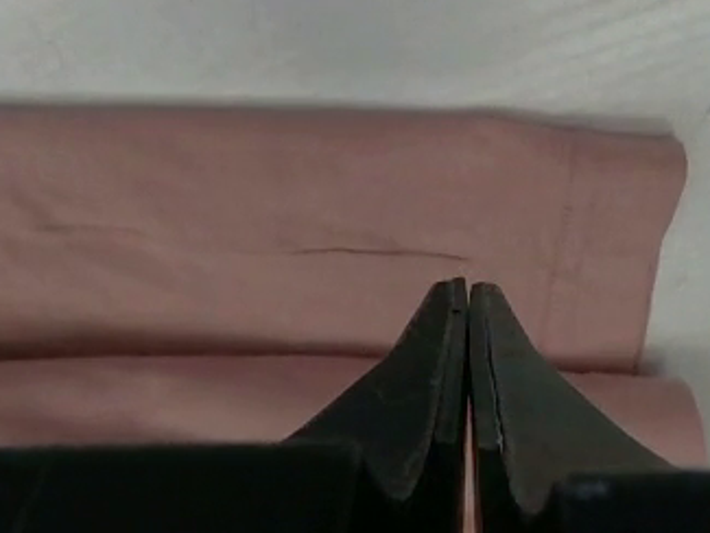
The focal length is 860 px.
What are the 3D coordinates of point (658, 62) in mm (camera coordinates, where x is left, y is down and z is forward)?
(-67, -45, 180)

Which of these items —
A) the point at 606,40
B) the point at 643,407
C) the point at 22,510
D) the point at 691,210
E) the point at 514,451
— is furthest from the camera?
the point at 643,407

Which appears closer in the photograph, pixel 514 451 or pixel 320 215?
pixel 514 451

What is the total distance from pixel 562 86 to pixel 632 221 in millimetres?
40

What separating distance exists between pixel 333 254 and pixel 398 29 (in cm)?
5.9

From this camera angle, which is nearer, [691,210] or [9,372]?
[691,210]

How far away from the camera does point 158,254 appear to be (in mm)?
214

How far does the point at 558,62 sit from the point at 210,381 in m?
0.118

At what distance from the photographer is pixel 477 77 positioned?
0.186 m

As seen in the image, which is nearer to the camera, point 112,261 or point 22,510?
point 22,510

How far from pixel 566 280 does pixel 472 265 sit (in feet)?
0.080

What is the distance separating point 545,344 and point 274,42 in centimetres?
10.4

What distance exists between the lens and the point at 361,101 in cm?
19.1

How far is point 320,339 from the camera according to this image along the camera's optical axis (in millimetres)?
228

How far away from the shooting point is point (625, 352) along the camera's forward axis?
0.226m

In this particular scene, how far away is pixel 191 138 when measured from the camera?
0.640 ft

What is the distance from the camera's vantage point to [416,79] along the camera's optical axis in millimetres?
187

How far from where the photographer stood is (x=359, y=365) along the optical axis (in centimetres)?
22.9

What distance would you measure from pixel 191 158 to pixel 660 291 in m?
0.121

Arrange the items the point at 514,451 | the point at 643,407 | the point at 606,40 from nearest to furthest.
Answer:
the point at 514,451 → the point at 606,40 → the point at 643,407

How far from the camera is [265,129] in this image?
19.4 centimetres

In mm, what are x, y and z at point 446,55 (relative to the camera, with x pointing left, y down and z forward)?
(-20, -46, 183)

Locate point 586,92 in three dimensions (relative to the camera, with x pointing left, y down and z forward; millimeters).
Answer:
(-52, -39, 186)
